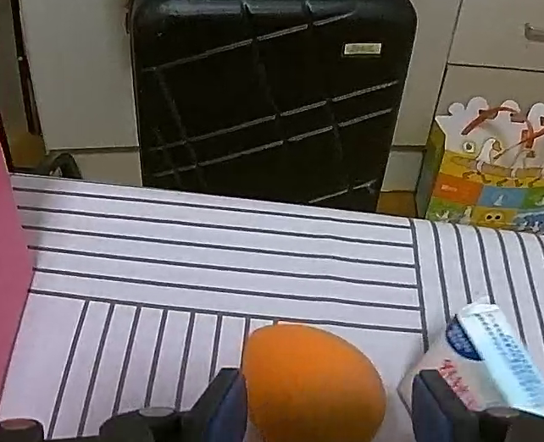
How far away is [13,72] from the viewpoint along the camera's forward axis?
3.667 ft

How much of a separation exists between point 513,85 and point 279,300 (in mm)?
971

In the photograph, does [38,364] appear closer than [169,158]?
Yes

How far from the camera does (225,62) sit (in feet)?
2.42

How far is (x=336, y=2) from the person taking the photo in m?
0.71

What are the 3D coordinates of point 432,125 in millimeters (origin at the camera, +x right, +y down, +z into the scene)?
(290, -175, 1118)

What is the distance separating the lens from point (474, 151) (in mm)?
1035

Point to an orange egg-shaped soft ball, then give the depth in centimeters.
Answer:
(317, 405), 17.2 centimeters

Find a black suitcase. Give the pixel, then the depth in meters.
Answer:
(274, 87), 0.767 meters

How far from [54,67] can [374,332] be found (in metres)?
0.89

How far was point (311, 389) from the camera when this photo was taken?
174mm

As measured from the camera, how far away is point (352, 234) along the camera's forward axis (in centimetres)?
26.1

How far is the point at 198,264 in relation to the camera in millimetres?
244

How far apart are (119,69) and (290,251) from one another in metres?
0.82

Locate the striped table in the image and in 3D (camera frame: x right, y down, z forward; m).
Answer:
(232,256), at (-0.016, 0.014, 0.248)

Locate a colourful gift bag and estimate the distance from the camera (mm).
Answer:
(499, 176), 1035 mm

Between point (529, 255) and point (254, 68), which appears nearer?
point (529, 255)

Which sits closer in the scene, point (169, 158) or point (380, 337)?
point (380, 337)

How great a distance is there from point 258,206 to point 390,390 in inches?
3.93

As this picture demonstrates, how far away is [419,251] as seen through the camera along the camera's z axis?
0.844 feet

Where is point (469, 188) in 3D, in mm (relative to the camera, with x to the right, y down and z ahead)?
(339, -58, 1057)
